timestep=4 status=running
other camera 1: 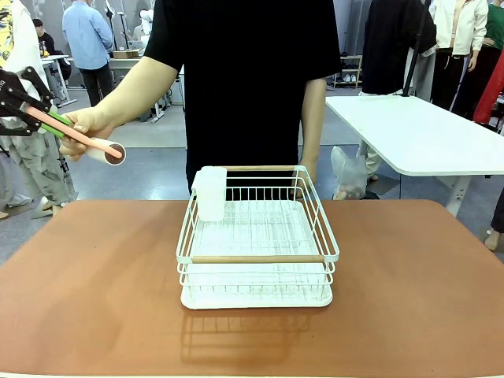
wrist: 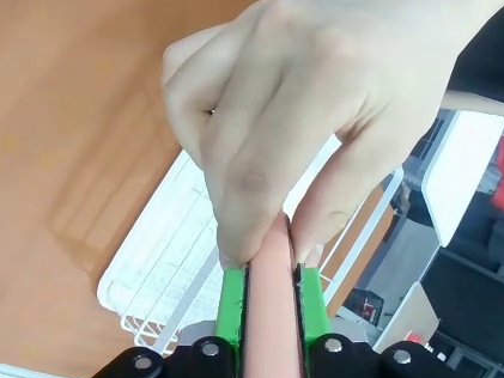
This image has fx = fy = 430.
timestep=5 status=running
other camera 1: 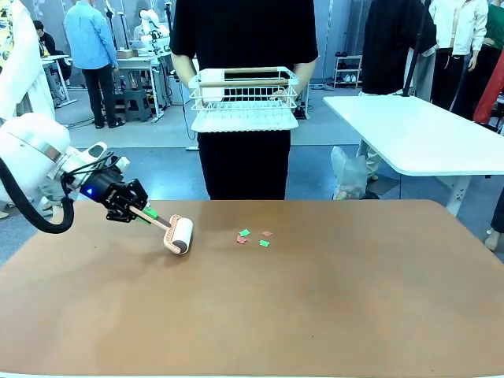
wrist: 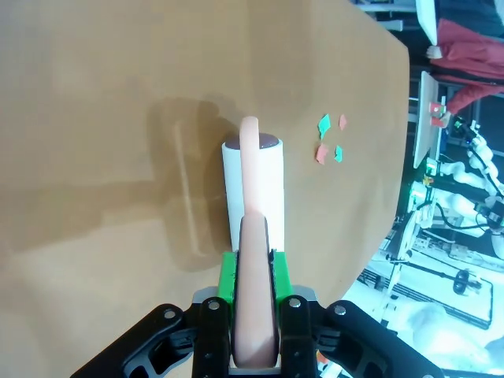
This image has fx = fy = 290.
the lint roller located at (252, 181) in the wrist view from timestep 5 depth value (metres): 0.17
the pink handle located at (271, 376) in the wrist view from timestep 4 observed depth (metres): 0.10
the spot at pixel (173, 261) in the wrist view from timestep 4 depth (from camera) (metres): 0.59
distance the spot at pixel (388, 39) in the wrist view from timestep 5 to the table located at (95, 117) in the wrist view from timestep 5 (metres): 0.62
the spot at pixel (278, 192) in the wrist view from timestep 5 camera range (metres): 0.20
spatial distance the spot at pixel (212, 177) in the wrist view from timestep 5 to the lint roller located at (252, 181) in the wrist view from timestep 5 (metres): 0.06
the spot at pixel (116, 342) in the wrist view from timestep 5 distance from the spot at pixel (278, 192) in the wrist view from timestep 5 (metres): 0.15
